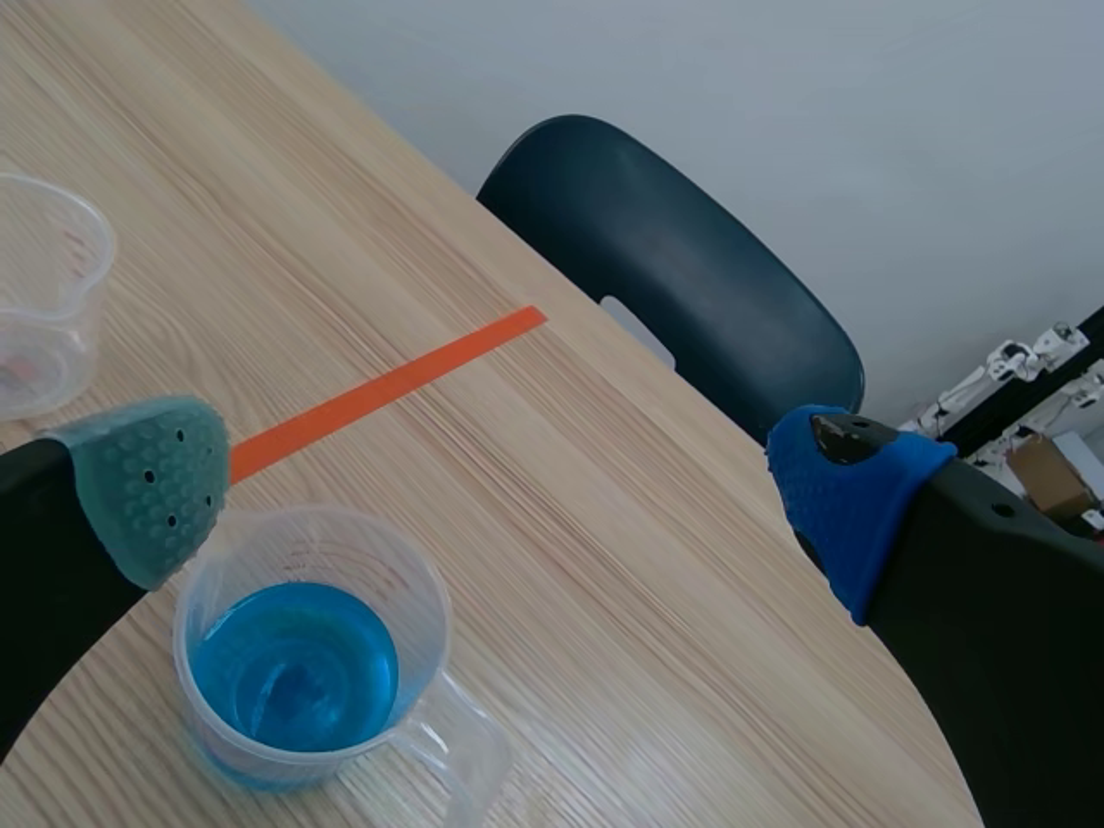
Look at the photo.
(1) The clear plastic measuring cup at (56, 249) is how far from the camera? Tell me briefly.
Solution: Close to 32.2 cm.
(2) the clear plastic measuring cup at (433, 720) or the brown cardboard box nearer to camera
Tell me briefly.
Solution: Going with the clear plastic measuring cup.
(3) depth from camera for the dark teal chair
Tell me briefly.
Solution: 67.5 cm from the camera.
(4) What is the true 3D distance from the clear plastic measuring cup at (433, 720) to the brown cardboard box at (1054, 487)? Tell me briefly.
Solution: roughly 217.3 cm
